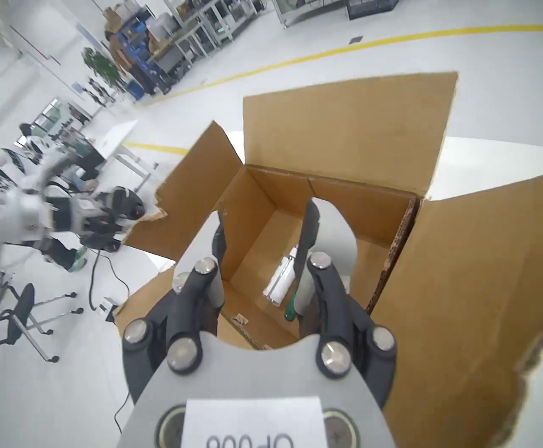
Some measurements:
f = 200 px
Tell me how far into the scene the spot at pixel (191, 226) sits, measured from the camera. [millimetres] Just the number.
362
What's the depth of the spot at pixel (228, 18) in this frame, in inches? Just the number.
152.6
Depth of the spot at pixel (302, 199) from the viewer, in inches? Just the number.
15.1
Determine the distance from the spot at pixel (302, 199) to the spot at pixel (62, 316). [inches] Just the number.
108.5
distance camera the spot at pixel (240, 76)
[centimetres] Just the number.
285.4
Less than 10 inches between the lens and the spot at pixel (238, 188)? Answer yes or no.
no
